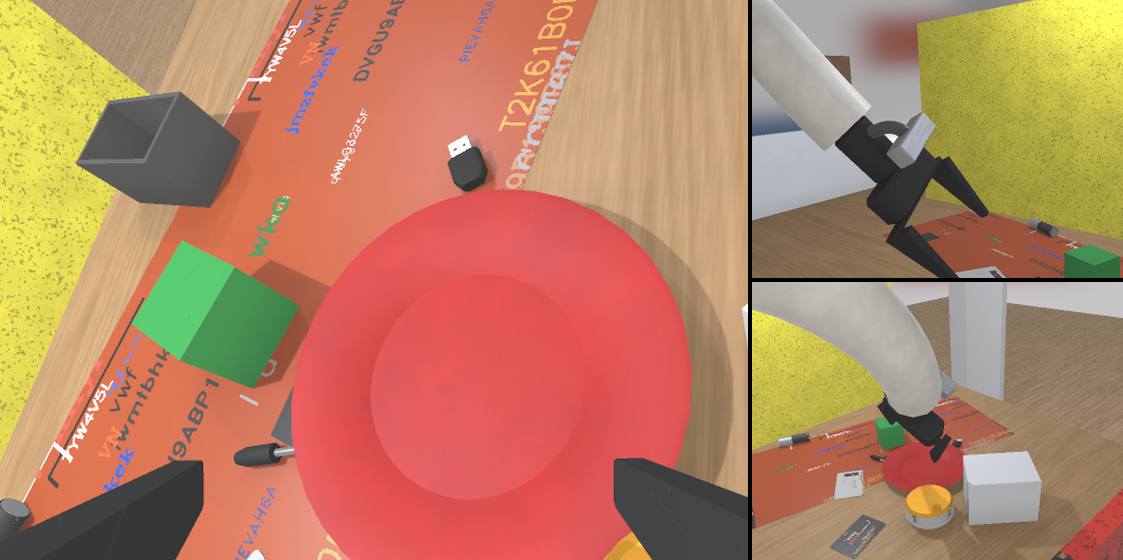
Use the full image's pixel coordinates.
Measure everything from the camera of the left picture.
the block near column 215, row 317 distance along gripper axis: 162 mm.
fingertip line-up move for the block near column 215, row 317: 92 mm left, 25 mm up.
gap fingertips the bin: 328 mm.
